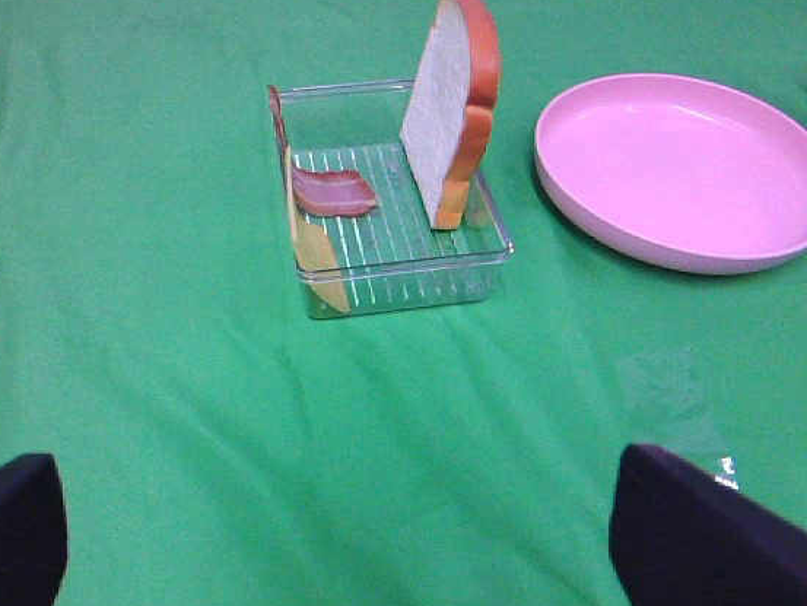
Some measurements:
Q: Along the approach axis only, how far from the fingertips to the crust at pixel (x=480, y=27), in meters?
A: 0.362 m
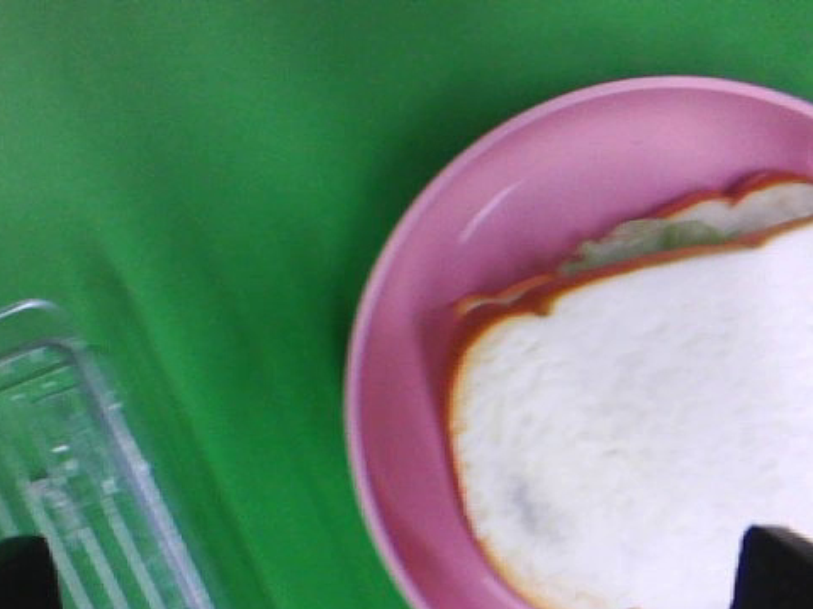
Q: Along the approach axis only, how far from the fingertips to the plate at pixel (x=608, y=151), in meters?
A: 0.172 m
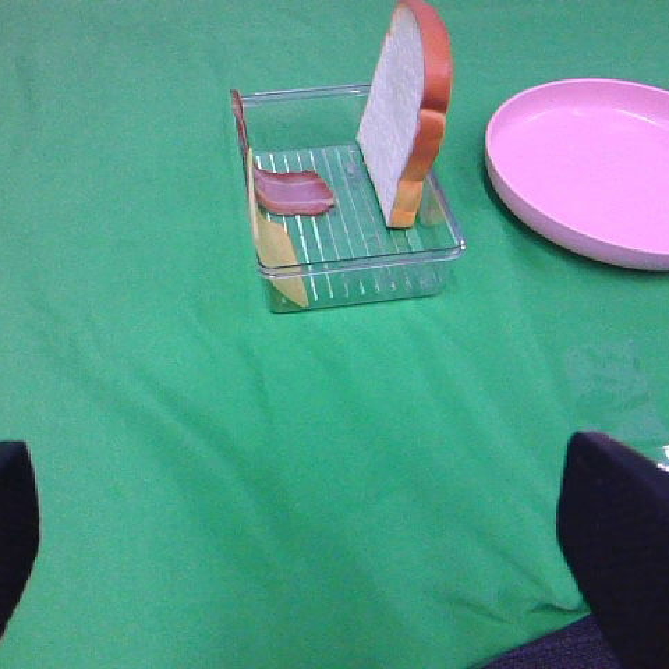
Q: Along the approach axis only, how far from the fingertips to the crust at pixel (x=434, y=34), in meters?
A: 0.363 m
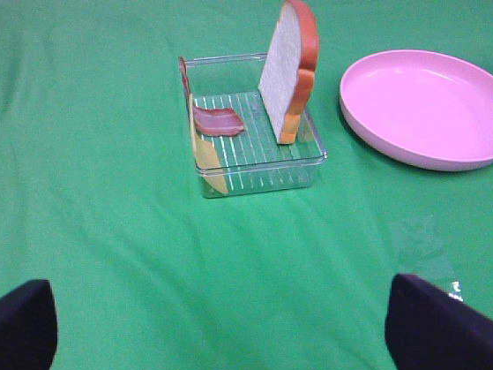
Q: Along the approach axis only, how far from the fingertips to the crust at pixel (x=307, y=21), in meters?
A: 0.363 m
